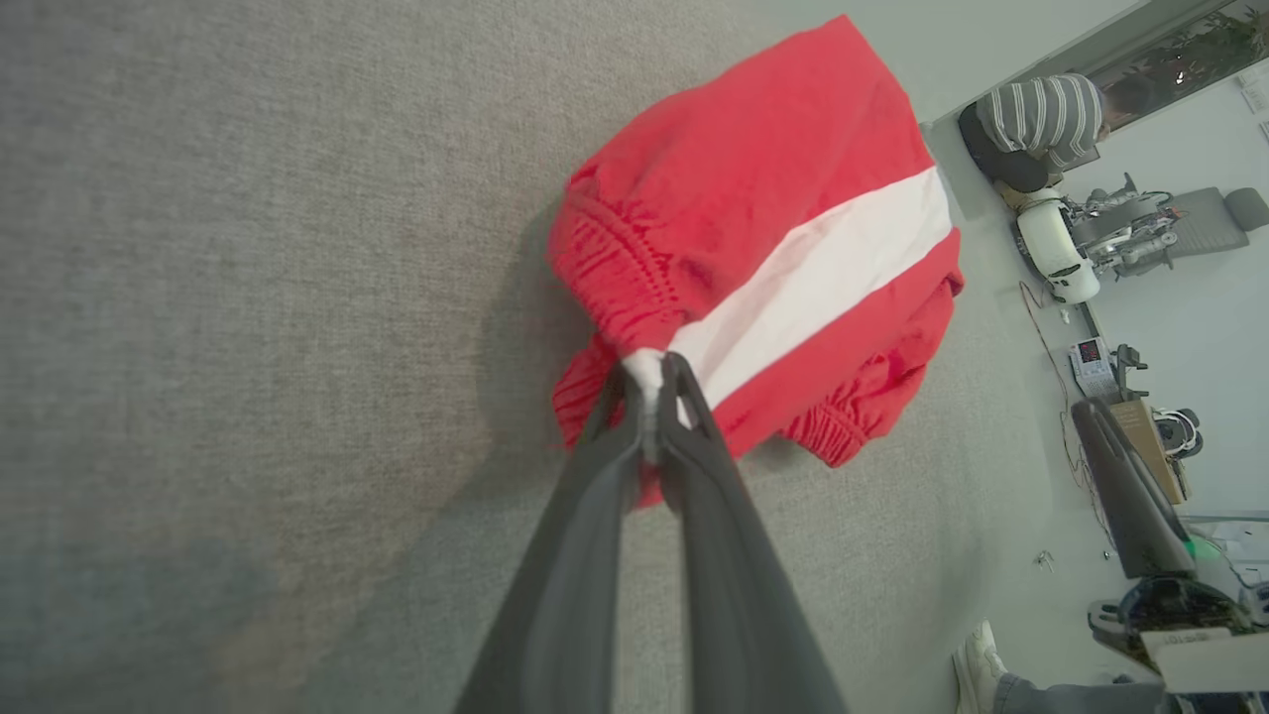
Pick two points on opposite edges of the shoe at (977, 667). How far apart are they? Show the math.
Actual span ≈ 8.0 cm
Endpoints: (955, 669), (1003, 665)
Span in the image = √((1003 - 955)² + (669 - 665)²) = 48 px
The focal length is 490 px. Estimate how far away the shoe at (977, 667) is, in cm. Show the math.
Depth = focal length × actual span / span in the image = 490 × 8.0 / 48 = 81.7 cm
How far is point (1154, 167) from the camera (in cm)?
235.7
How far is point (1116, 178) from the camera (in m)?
2.443
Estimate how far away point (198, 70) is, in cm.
9.9
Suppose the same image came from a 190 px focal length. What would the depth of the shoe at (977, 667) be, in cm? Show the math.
Depth = focal length × actual span / span in the image = 190 × 8.0 / 48 = 31.7 cm
